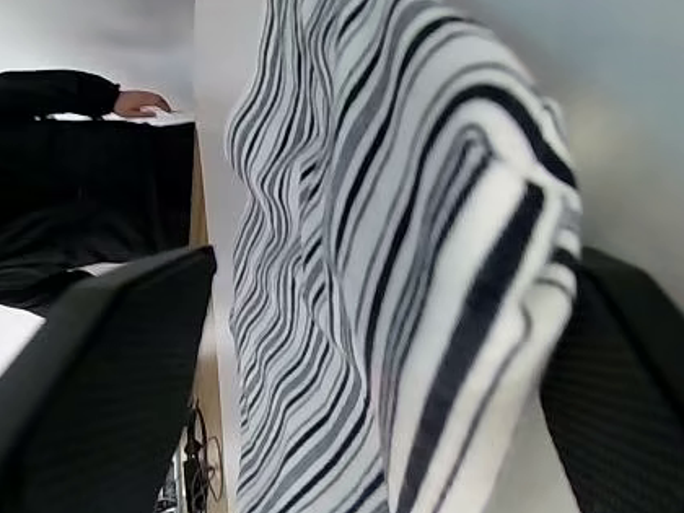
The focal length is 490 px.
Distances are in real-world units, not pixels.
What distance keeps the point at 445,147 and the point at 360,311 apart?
0.04m

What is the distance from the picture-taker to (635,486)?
0.06 meters

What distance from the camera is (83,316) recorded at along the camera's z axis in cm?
6.4

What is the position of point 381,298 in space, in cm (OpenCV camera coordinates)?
(0.8, 0.8, 9.5)

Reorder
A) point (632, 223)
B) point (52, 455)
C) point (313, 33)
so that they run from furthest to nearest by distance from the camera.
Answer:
1. point (313, 33)
2. point (632, 223)
3. point (52, 455)

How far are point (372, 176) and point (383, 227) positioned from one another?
10 mm

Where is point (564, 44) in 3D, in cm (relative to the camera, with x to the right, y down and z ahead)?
(4.4, -4.2, 9.7)

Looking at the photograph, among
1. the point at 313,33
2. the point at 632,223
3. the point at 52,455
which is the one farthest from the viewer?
the point at 313,33

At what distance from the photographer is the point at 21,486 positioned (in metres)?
0.05

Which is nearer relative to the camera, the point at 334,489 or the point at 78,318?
the point at 78,318

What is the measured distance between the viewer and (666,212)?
0.267ft

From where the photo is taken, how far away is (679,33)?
0.08 metres

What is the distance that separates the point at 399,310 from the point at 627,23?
0.06 meters

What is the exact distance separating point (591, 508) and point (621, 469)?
12 millimetres

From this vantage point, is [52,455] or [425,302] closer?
[52,455]

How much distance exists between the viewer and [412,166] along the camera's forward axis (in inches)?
3.32

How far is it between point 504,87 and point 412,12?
0.03 meters

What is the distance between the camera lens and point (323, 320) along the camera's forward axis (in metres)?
0.17

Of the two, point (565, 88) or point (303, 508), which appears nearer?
point (565, 88)

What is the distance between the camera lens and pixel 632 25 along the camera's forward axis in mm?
85

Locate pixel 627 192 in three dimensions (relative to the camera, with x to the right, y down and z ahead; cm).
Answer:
(4.9, -1.1, 8.7)

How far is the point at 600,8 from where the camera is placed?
9.0 cm

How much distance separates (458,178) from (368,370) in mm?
45
